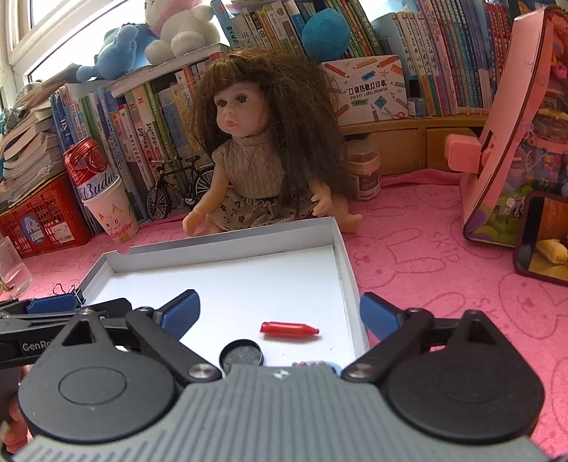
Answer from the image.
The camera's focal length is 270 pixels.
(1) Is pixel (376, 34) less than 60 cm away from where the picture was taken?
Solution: yes
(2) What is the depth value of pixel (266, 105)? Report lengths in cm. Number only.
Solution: 27.0
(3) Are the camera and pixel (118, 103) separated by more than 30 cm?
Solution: yes
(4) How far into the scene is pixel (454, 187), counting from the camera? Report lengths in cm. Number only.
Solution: 33.5
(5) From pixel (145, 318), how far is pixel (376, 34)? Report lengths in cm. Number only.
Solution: 47.7
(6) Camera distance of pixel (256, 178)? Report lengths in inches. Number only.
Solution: 12.9
